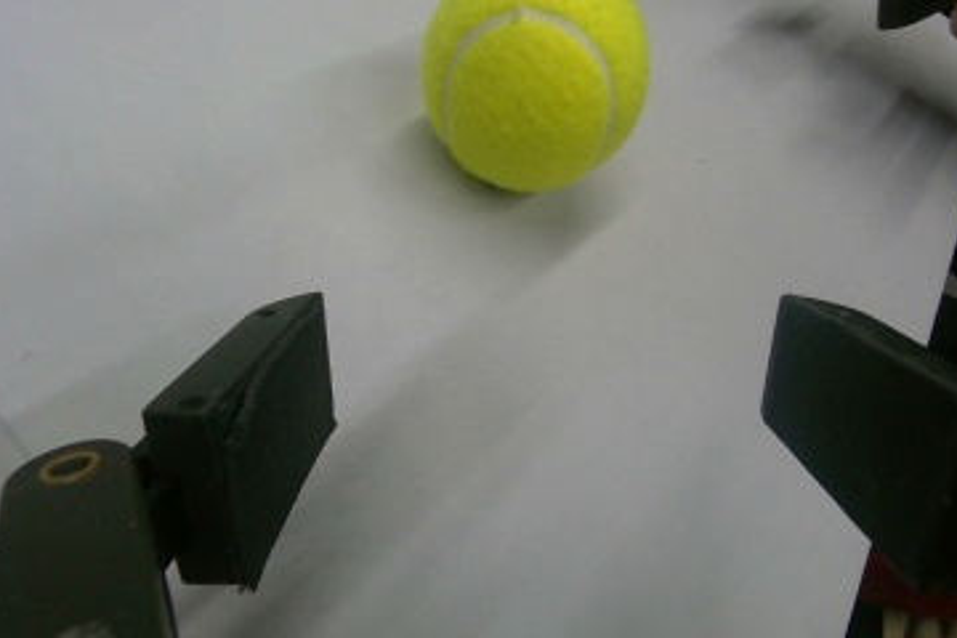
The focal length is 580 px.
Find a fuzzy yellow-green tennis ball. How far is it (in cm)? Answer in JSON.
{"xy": [532, 62], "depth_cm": 14.1}
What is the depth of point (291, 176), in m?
0.165
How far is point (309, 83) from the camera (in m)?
0.186
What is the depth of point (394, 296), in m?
0.158
